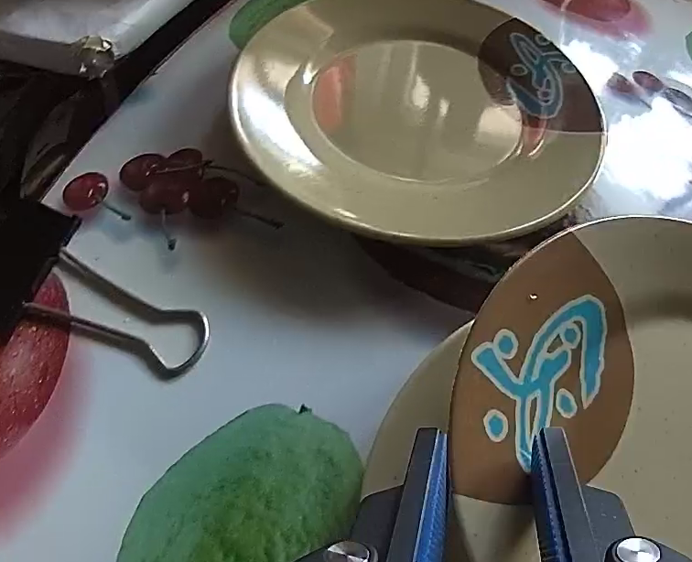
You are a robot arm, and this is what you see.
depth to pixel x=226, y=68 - 0.233 m
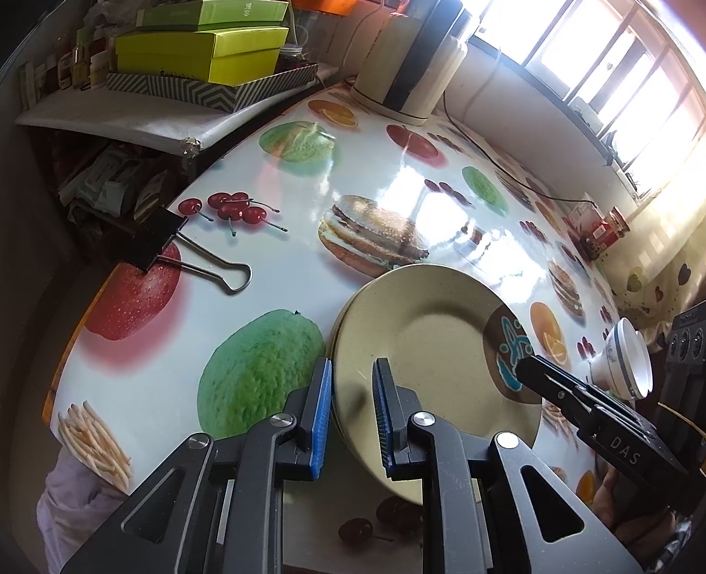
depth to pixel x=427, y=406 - 0.135 m
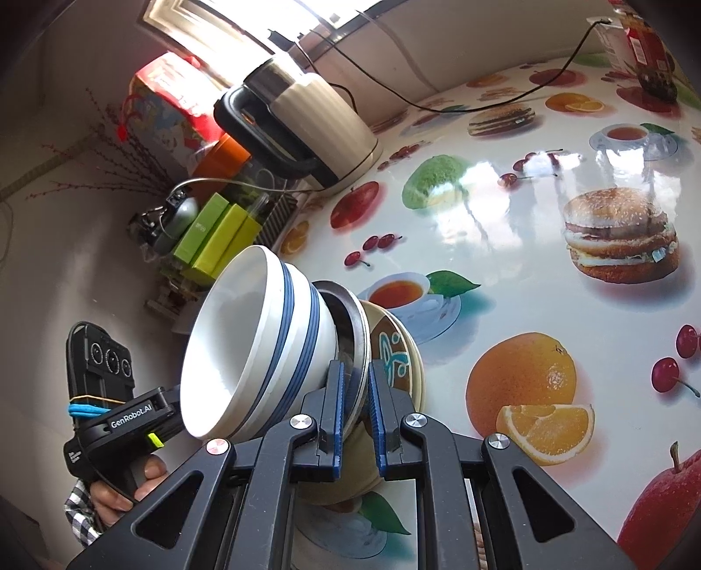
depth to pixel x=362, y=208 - 0.323 m
